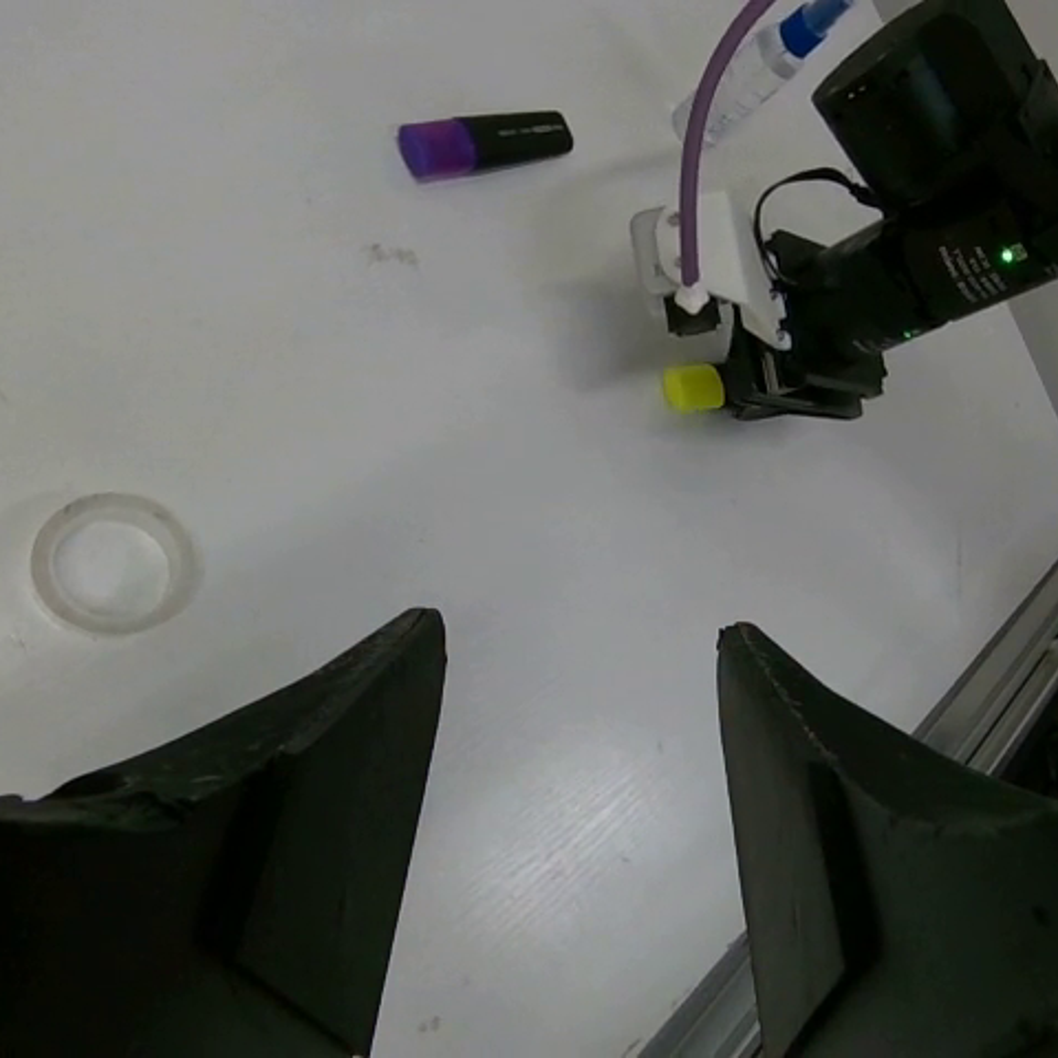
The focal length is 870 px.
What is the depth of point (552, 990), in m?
0.382
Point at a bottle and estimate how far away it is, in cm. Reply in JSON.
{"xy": [774, 54], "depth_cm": 48.4}
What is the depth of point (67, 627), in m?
0.302
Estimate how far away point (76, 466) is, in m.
0.314
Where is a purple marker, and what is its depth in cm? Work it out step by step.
Position in the image: (446, 148)
Opposite edges: (482, 114), (489, 169)
Apparent span = sqrt((489 - 482)^2 + (169 - 114)^2) = 55 px
Physical span ≈ 2.7 cm
Depth = focal length * physical span / apparent span = 870 * 2.7 / 55 = 42.7 cm
